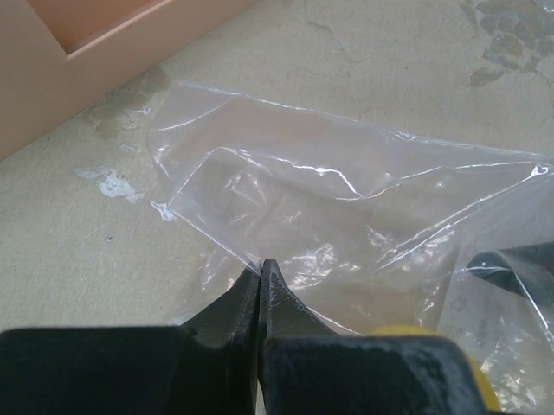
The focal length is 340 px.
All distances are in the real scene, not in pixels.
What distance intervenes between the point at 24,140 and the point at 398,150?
9.11 inches

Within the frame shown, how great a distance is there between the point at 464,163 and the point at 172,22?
213 millimetres

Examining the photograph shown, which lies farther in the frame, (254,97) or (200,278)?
(254,97)

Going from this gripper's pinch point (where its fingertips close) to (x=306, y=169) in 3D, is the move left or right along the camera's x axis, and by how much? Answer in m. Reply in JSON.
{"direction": "right", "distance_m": 0.025}

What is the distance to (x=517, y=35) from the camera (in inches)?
10.59

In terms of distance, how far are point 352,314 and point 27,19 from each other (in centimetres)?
21.7

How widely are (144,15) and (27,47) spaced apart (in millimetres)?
58

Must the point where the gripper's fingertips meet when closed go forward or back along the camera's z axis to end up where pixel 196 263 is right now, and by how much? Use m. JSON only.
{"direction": "forward", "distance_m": 0.051}

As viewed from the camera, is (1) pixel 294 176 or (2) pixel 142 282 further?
(1) pixel 294 176

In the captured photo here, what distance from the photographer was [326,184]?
218 millimetres

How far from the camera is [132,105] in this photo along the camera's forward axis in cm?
20.8

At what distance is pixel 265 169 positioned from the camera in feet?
0.700

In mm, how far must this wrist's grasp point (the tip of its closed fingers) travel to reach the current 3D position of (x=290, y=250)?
63

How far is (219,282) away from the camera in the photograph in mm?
200

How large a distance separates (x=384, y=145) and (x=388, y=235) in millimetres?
62

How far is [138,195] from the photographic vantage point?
0.657ft

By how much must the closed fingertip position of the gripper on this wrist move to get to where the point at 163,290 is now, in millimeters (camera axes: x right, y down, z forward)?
(-60, 22, 46)

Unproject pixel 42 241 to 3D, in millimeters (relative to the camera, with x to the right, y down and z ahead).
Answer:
(-134, 18, 187)

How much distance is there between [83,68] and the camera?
0.175 m

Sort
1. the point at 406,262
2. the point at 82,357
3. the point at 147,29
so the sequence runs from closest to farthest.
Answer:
the point at 82,357, the point at 147,29, the point at 406,262

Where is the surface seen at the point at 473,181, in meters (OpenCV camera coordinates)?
(0.137, -0.020, 0.237)

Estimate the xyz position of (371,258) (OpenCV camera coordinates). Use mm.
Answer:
(58, 31, 215)

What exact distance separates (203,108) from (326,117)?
8.2 centimetres

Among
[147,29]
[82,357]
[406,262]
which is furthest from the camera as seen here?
[406,262]

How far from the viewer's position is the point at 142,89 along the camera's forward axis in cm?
21.1

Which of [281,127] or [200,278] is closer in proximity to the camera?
[200,278]

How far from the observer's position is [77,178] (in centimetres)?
19.6
